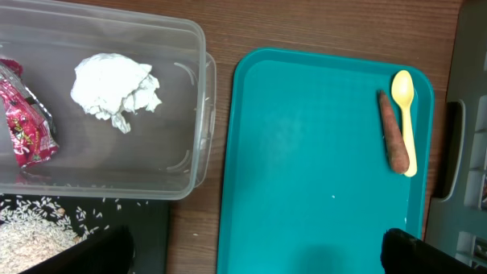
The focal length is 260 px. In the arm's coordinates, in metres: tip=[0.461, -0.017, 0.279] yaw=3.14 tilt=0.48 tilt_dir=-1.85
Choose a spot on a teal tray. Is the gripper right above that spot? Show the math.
Teal tray: pixel (315, 198)
Spot straight below the gripper: (230, 169)
Gap right in the picture: about 0.127 m
Gap up in the picture: about -0.044 m
Picture right, in the arm's axes = (cos(yaw), sin(yaw)) = (cos(3.14), sin(3.14)) = (-1.000, 0.002)
Picture up, in the arm's axes = (-sin(yaw), cos(yaw)) = (-0.002, -1.000)
Move = gap right * picture right + gap up * picture up = 0.127 * (-1.000, 0.002) + (-0.044) * (-0.002, -1.000) = (-0.127, 0.044) m
Target = tip + move = (0.461, -0.017) + (-0.127, 0.044) = (0.334, 0.027) m
Length of the move = sqrt((-0.127)^2 + 0.044^2) = 0.134 m
Lined up (within 0.02 m)? 0.134 >= 0.02, so no
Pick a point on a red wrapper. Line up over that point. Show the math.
Red wrapper: pixel (35, 145)
Spot straight below the gripper: (230, 169)
Gap right in the picture: about -0.233 m
Gap up in the picture: about 0.032 m
Picture right, in the arm's axes = (cos(yaw), sin(yaw)) = (cos(3.14), sin(3.14)) = (-1.000, 0.002)
Picture up, in the arm's axes = (-sin(yaw), cos(yaw)) = (-0.002, -1.000)
Move = gap right * picture right + gap up * picture up = -0.233 * (-1.000, 0.002) + 0.032 * (-0.002, -1.000) = (0.233, -0.032) m
Target = tip + move = (0.461, -0.017) + (0.233, -0.032) = (0.694, -0.049) m
Length of the move = sqrt(0.233^2 + (-0.032)^2) = 0.235 m
Lined up before the move (within 0.02 m)? 0.235 >= 0.02, so no
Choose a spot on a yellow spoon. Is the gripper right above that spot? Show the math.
Yellow spoon: pixel (403, 93)
Spot straight below the gripper: (230, 169)
Gap right in the picture: about 0.256 m
Gap up in the picture: about 0.112 m
Picture right, in the arm's axes = (cos(yaw), sin(yaw)) = (cos(3.14), sin(3.14)) = (-1.000, 0.002)
Picture up, in the arm's axes = (-sin(yaw), cos(yaw)) = (-0.002, -1.000)
Move = gap right * picture right + gap up * picture up = 0.256 * (-1.000, 0.002) + 0.112 * (-0.002, -1.000) = (-0.256, -0.111) m
Target = tip + move = (0.461, -0.017) + (-0.256, -0.111) = (0.205, -0.128) m
Length of the move = sqrt((-0.256)^2 + (-0.111)^2) = 0.279 m
Lined up (within 0.02 m)? 0.279 >= 0.02, so no
